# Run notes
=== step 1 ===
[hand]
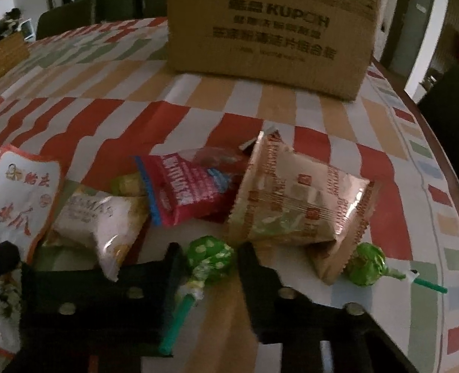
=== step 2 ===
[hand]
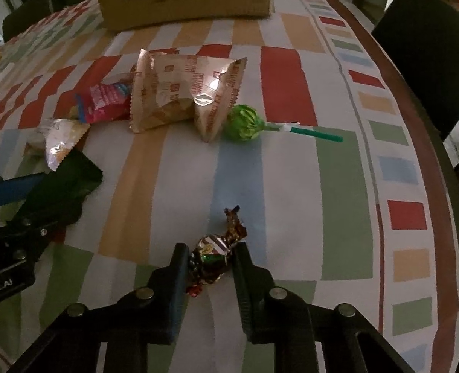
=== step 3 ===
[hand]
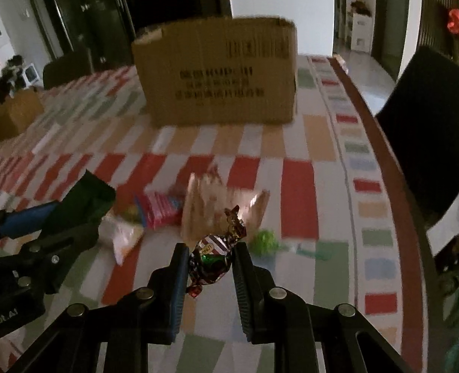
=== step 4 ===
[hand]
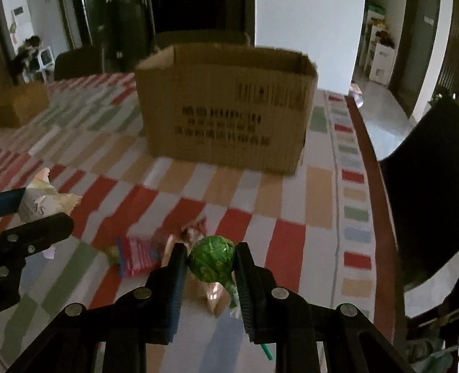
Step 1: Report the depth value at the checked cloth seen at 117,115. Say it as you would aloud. eight inches
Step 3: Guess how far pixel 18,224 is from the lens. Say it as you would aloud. four inches
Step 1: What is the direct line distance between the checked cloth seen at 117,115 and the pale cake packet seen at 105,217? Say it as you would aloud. five inches
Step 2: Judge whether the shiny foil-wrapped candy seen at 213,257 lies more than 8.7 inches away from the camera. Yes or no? no
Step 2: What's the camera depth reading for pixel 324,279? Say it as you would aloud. five inches
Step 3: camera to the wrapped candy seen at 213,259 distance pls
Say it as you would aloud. four inches
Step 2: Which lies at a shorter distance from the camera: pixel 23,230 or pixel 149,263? pixel 23,230
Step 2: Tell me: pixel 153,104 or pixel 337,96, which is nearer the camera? pixel 153,104
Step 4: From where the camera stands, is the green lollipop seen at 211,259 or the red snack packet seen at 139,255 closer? the green lollipop
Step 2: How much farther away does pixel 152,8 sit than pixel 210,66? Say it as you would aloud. three inches
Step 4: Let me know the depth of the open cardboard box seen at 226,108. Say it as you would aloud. eleven inches
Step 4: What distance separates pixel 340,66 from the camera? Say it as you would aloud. forty-four inches
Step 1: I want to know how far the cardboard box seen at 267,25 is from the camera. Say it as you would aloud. eight inches
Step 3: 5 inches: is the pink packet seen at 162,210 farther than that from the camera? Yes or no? yes
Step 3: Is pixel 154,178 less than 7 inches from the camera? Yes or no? no
